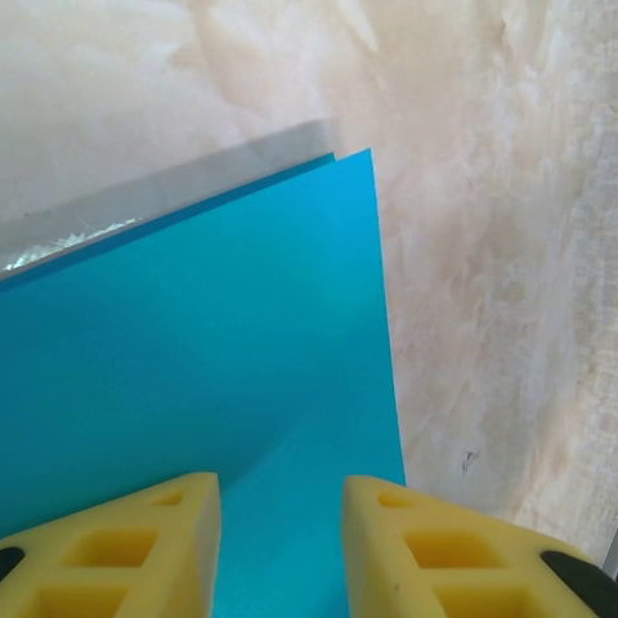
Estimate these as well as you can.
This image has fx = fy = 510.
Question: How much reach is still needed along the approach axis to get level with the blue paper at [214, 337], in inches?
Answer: 0.5 inches

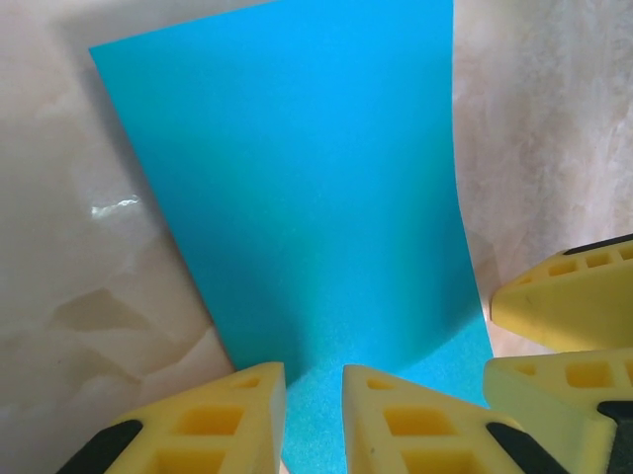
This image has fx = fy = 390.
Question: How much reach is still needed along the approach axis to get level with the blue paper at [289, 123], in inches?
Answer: 0.9 inches

